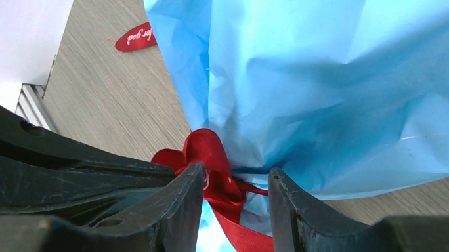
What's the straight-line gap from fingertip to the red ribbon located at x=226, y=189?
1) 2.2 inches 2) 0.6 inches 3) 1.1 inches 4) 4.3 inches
3

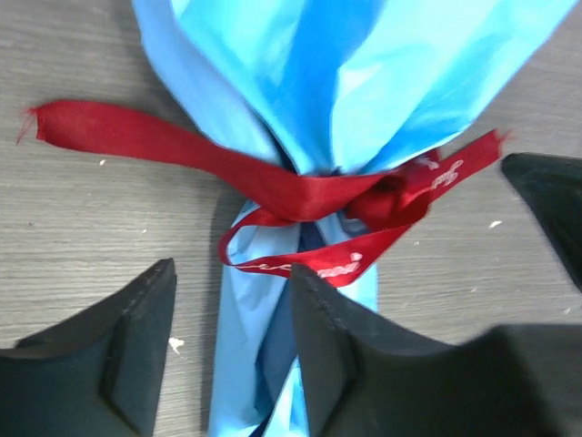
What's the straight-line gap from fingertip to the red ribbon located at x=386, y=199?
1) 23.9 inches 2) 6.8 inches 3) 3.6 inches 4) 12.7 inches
3

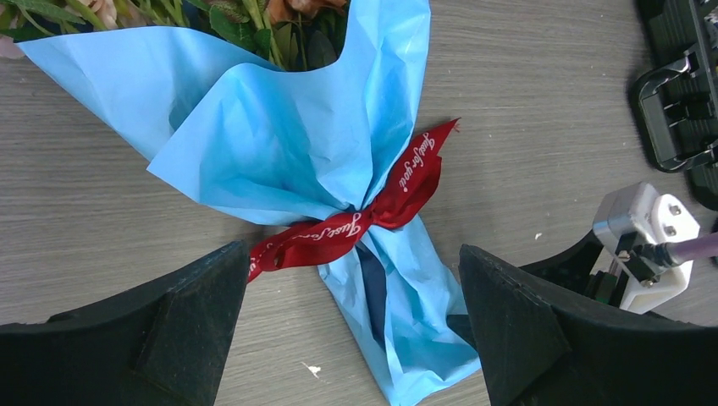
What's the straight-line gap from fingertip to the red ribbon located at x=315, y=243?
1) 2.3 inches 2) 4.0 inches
2

